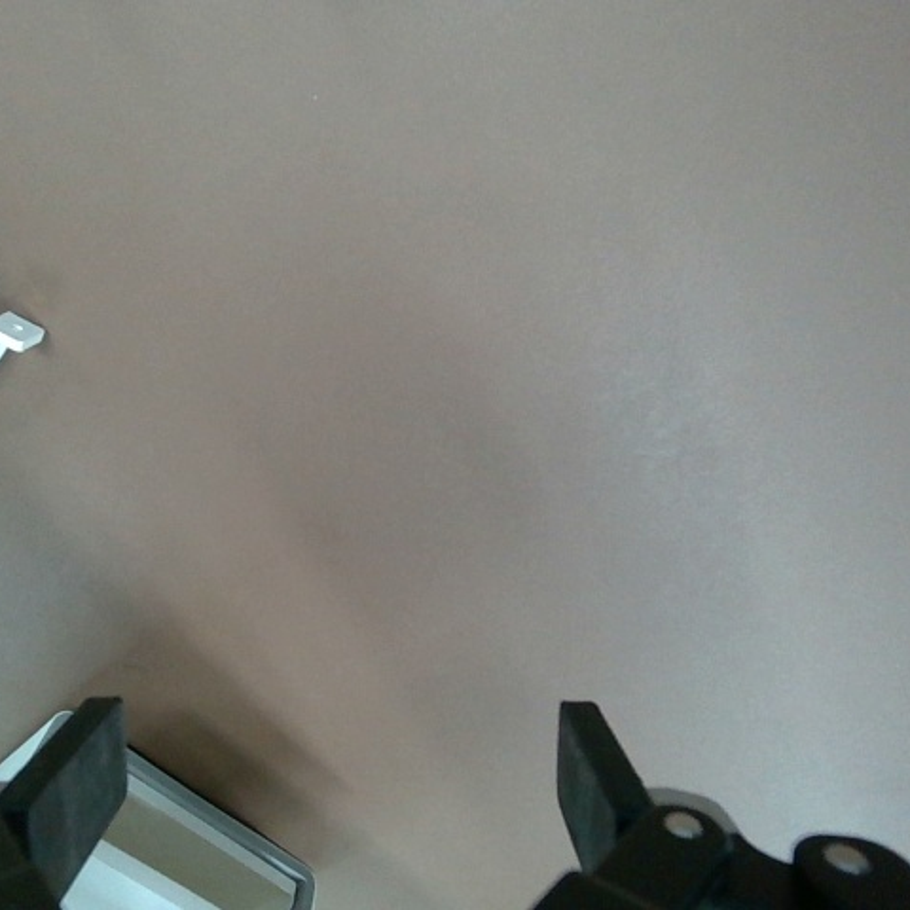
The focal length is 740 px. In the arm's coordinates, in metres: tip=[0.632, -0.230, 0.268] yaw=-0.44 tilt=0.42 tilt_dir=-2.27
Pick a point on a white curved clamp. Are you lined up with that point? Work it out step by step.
White curved clamp: at (4, 332)
Going straight down, the gripper lands at: (422, 340)
Offset right in the image ≈ -0.233 m
Offset up in the image ≈ 0.006 m
Image right, in the arm's axes = (cos(yaw), sin(yaw)) = (cos(-0.44), sin(-0.44)) = (0.905, -0.426)
Image up, in the arm's axes = (-sin(yaw), cos(yaw)) = (0.426, 0.905)
Move = offset right · image right + offset up · image up = -0.233 · (0.905, -0.426) + 0.006 · (0.426, 0.905) = (-0.208, 0.105) m
Goal = tip + move = (0.632, -0.230) + (-0.208, 0.105) = (0.424, -0.125) m
Distance to move = √((-0.208)² + 0.105²) = 0.233 m
Lined up (within 0.02 m)? 0.233 ≥ 0.02, so no
